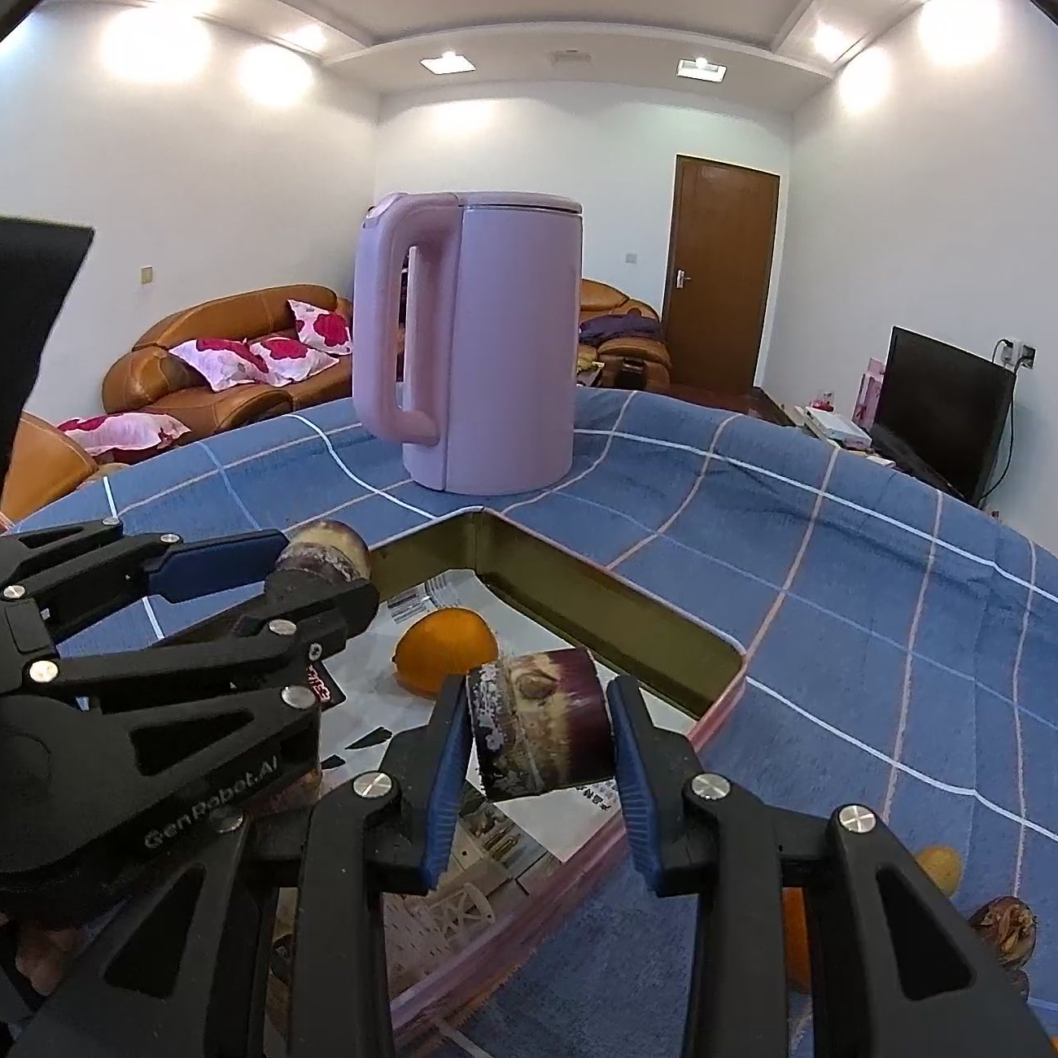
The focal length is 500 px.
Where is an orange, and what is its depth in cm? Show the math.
Position in the image: (449, 648)
Edge pixels: (396, 678), (486, 621)
Size in the image = √((486 − 396)² + (678 − 621)²) = 107 px
Real size ≈ 4.2 cm
Distance = focal length × real size ÷ size in the image = 500 × 4.2 ÷ 107 = 19.6 cm
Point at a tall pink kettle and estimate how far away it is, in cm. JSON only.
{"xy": [482, 351], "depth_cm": 30.3}
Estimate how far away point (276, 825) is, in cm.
6.7
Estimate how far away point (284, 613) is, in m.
0.121
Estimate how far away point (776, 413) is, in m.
3.356
